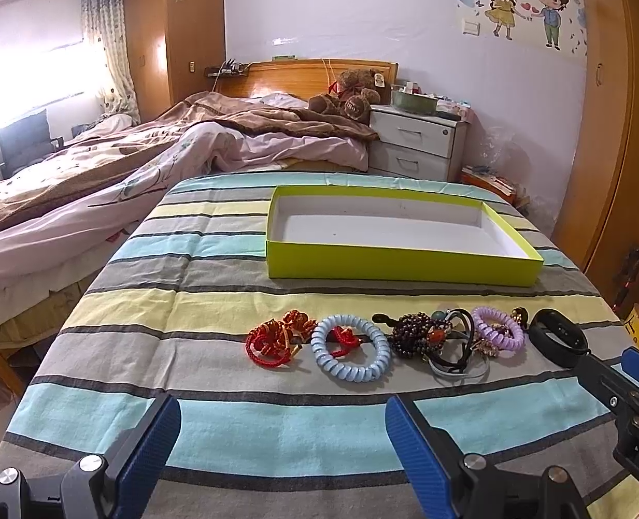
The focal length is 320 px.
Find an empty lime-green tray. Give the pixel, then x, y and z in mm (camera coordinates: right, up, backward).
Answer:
(398, 263), at (66, -2, -264)

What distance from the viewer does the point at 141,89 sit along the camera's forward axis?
214.6cm

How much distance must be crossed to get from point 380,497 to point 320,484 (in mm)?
31

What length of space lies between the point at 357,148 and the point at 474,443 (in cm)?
132.2

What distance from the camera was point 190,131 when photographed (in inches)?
31.43

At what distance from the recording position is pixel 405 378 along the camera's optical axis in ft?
0.610

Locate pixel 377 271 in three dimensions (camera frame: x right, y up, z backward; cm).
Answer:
(4.9, -0.9, -26.7)

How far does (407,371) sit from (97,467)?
18.1 cm

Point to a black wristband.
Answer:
(558,338)

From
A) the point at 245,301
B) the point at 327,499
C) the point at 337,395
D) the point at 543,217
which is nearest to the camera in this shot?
the point at 327,499

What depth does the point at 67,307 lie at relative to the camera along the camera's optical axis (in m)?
0.531

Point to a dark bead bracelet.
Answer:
(419, 333)

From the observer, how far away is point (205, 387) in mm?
168

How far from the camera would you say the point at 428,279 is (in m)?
0.276

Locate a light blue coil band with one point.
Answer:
(351, 348)

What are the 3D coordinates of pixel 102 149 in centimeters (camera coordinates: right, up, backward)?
(-97.6, 56.1, -117.3)

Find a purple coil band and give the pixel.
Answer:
(499,328)

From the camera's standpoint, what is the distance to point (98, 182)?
0.705 m

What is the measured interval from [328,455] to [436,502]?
0.090 meters

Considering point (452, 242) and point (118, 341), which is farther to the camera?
point (452, 242)

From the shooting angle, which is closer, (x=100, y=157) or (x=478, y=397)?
(x=478, y=397)

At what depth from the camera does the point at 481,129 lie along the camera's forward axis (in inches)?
57.40
